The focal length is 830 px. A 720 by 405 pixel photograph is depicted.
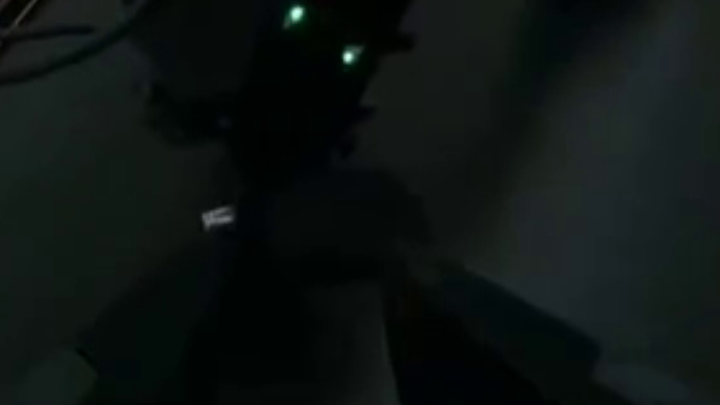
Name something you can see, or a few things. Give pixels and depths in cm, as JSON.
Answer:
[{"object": "battery", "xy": [219, 221], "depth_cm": 46.9}]

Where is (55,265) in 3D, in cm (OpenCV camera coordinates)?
(-16.8, 3.5, 44.4)

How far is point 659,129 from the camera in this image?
21.10 inches

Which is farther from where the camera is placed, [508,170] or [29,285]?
[508,170]

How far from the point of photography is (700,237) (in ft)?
1.641

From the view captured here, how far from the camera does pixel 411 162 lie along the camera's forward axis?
0.504 m

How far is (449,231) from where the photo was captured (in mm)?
483

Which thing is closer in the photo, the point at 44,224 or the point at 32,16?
the point at 44,224

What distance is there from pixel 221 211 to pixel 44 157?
0.114m

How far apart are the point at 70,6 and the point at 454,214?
29.0cm

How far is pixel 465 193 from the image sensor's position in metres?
0.497

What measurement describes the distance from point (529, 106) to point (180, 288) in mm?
468

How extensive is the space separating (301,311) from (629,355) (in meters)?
0.168

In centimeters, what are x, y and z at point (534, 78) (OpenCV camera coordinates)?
(10.8, -8.0, 54.7)

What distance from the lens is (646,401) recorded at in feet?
0.230

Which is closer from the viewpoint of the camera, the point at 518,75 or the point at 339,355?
the point at 339,355

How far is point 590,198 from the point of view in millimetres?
505

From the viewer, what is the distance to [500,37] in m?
0.562
